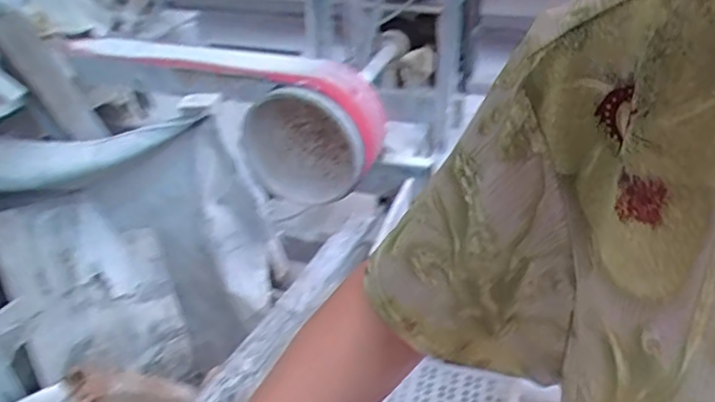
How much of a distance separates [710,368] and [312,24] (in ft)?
5.308

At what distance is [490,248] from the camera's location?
24.6cm

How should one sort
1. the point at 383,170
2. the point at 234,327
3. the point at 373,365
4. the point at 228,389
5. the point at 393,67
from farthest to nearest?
1. the point at 393,67
2. the point at 383,170
3. the point at 234,327
4. the point at 228,389
5. the point at 373,365

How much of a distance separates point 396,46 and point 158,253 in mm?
931

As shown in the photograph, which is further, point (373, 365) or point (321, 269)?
point (321, 269)

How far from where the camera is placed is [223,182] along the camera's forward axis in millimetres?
1172

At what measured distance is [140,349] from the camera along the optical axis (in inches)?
50.00

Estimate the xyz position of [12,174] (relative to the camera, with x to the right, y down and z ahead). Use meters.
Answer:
(-0.632, -0.048, 1.046)

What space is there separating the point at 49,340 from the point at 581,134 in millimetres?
1264

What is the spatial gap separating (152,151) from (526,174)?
99.6 cm

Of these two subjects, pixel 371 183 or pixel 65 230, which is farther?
pixel 371 183

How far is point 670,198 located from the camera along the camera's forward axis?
169 mm

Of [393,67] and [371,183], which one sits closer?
[371,183]

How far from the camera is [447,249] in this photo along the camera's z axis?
0.898ft

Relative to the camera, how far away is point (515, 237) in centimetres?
23.8

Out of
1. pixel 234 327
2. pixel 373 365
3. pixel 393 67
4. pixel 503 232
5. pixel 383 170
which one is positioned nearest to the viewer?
pixel 503 232

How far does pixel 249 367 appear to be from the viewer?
42.66 inches

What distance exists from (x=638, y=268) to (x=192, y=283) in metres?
1.238

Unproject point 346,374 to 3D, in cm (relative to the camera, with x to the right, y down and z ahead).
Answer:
(-0.7, 10.4, 34.3)

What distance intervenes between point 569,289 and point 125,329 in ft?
3.948

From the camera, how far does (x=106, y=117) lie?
4.990 feet

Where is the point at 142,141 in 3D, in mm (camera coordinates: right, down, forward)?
(-405, -112, 1079)

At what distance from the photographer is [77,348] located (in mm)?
1229
